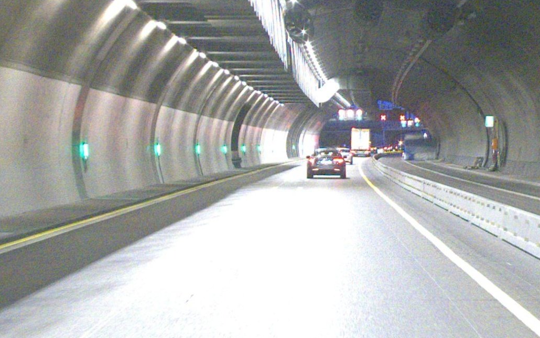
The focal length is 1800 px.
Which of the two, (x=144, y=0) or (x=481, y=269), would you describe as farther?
(x=144, y=0)

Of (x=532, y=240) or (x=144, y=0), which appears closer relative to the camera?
(x=532, y=240)

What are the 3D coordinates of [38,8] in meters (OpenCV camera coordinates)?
(-4.40, -3.04, 34.35)

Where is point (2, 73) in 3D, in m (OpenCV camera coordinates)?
(-5.04, -1.80, 34.13)

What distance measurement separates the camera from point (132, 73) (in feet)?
172

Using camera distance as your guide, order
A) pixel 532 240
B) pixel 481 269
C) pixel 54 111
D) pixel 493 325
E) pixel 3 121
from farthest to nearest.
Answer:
pixel 54 111, pixel 3 121, pixel 532 240, pixel 481 269, pixel 493 325

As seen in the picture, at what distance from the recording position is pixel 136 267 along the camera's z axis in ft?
74.4

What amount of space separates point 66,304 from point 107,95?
31.9 meters

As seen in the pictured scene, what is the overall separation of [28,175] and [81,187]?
278 inches

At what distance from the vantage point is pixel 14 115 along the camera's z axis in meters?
36.3

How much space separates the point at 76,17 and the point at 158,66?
18174 millimetres

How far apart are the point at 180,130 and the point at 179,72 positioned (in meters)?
8.12

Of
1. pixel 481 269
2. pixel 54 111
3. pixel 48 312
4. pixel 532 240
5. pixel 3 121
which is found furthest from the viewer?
pixel 54 111

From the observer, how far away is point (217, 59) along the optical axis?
7257 cm

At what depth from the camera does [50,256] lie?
24804 millimetres

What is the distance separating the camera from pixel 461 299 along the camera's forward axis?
59.2ft

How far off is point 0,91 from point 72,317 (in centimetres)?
1866

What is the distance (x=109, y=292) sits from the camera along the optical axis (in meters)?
19.1

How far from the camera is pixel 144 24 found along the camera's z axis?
4832cm

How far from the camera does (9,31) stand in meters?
33.0

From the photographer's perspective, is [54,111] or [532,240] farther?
[54,111]

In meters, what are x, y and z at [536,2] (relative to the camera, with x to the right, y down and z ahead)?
(9.55, -5.93, 64.07)

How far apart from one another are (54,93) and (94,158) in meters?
7.70
